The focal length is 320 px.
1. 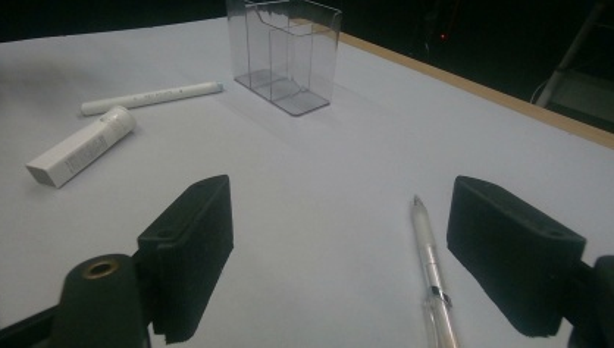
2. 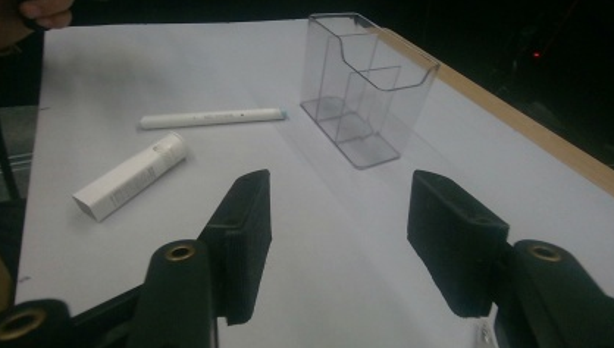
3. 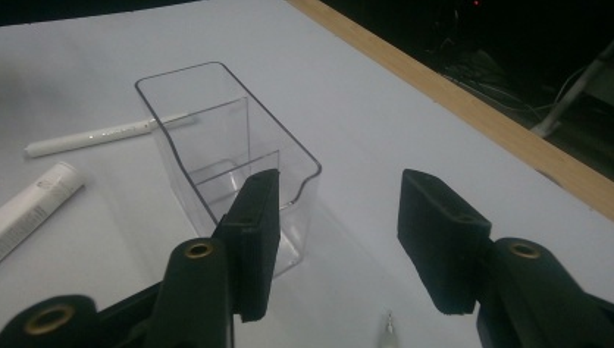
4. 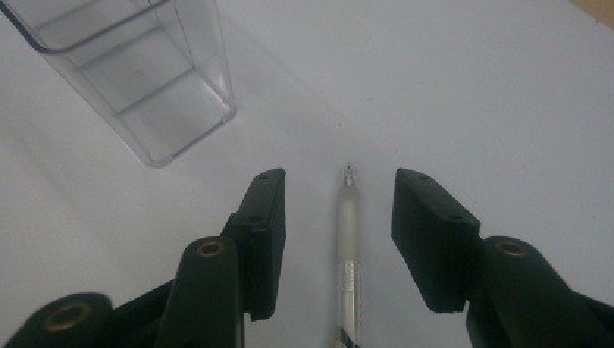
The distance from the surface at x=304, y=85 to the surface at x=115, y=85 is 116 millimetres.
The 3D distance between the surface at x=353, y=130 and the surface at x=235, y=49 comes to 94 millimetres.
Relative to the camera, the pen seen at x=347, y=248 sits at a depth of 161 millimetres.
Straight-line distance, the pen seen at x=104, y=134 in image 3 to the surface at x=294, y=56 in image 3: 264 millimetres.
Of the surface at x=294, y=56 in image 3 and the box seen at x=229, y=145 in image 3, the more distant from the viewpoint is the surface at x=294, y=56 in image 3.
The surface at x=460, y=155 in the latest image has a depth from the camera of 196 millimetres.
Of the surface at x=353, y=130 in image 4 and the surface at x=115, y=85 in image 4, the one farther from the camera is the surface at x=353, y=130 in image 4.
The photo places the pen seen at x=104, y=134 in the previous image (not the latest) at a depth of 297 millimetres.
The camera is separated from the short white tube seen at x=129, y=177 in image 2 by 238 millimetres.
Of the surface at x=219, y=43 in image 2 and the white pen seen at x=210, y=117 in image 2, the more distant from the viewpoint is the surface at x=219, y=43 in image 2.
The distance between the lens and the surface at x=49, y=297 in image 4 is 143 millimetres.
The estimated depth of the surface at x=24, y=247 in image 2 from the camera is 208 millimetres.
